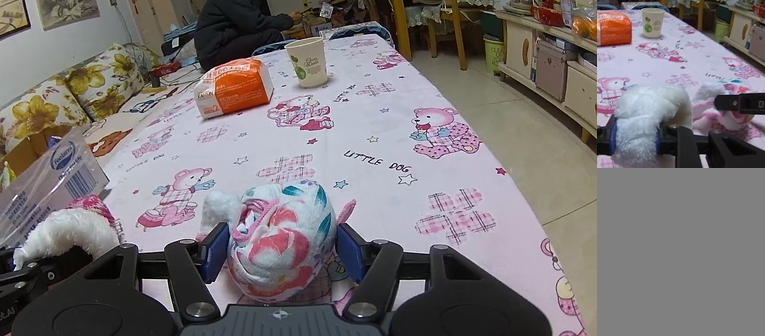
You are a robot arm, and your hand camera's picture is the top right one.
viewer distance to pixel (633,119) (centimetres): 10.7
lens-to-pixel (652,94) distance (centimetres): 11.9
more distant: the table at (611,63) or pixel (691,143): table at (611,63)
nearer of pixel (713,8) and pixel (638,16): pixel (638,16)
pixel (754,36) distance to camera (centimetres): 145.9
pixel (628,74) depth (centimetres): 31.8
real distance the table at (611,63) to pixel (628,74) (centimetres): 5.3
